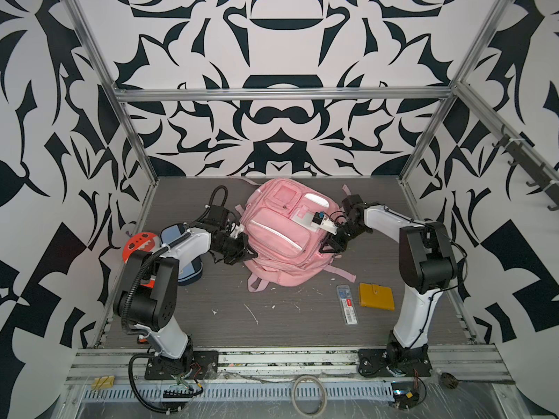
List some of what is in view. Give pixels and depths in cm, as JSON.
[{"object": "roll of clear tape", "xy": [294, 404], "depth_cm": 68.0}, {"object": "clear pen refill box", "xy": [344, 291], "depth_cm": 88.3}, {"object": "yellow tape piece", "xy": [105, 382], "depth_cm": 71.4}, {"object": "black hook rail", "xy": [514, 150], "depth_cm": 69.8}]
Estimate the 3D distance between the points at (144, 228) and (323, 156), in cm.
82.9
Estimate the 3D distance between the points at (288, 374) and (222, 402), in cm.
18.6
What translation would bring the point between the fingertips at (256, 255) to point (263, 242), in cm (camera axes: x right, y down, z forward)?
2.2, -4.5, 0.7
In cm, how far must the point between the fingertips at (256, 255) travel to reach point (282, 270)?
10.0
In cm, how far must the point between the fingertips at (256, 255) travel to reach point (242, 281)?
11.0
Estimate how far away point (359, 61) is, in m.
0.895
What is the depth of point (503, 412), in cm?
69.3
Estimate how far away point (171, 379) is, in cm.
72.9
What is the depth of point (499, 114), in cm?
77.7
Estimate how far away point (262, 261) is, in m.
0.873
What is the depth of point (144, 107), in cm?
101.7
